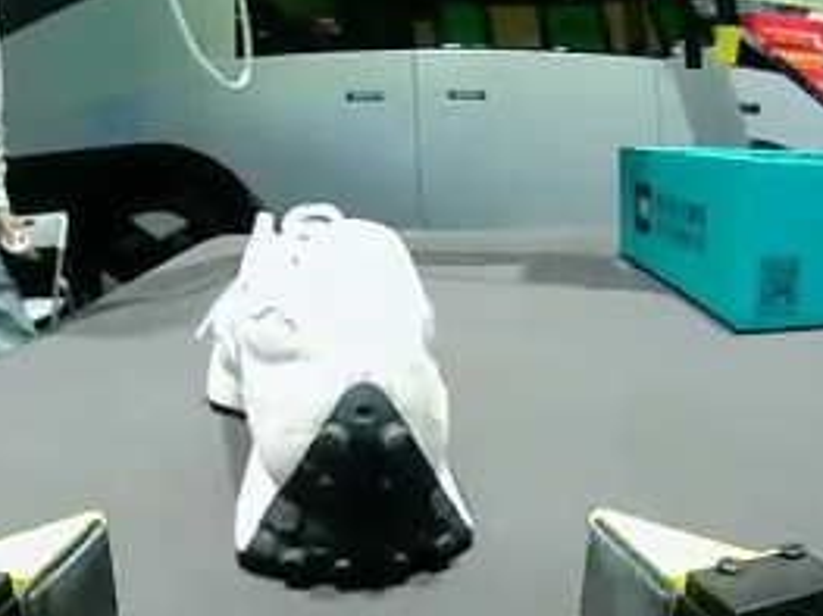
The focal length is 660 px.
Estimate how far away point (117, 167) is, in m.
2.85
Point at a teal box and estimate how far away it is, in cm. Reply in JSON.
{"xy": [768, 239], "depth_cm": 44.6}
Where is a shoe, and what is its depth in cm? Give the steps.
Location: (317, 336)
Edge pixels: (238, 415), (438, 376)
Size in pixels = sqrt((438 - 238)**2 + (415 - 376)**2) = 204 px
Real size ~ 7.4 cm
Depth = focal length * real size / size in pixels = 660 * 7.4 / 204 = 23.9 cm
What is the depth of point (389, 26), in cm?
260.8
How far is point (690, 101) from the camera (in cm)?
93.1
